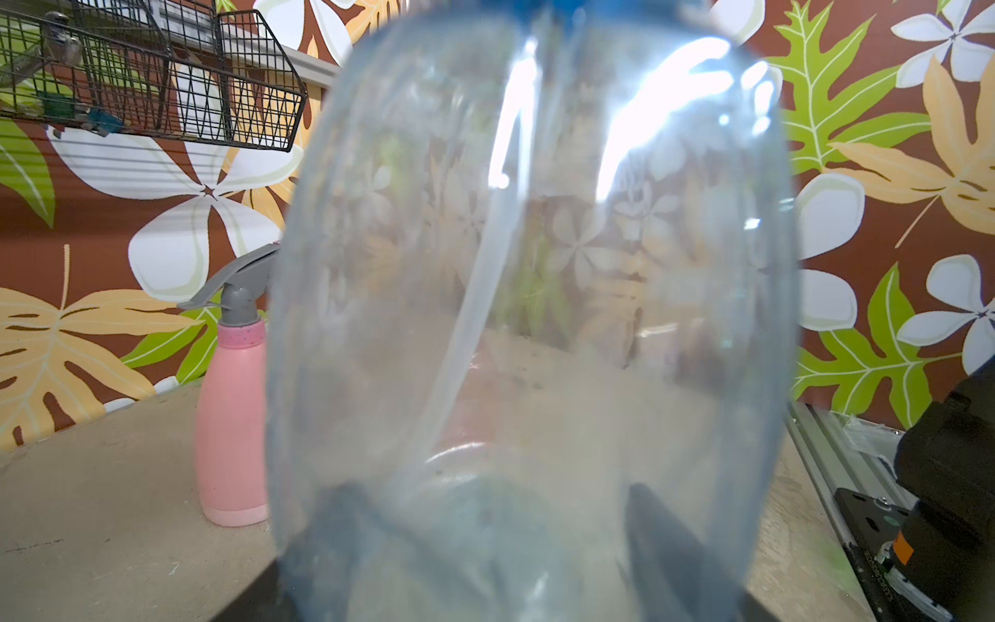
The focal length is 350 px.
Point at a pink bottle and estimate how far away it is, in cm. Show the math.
Pixel: (229, 443)
Endpoints: (219, 524), (229, 263)
Span in the image = √((229 − 219)² + (524 − 263)²) = 261 px
Actual span ≈ 19.3 cm
Depth = focal length × actual span / span in the image = 350 × 19.3 / 261 = 25.9 cm
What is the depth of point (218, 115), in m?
0.426
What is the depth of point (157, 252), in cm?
41.9
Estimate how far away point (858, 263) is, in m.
0.471
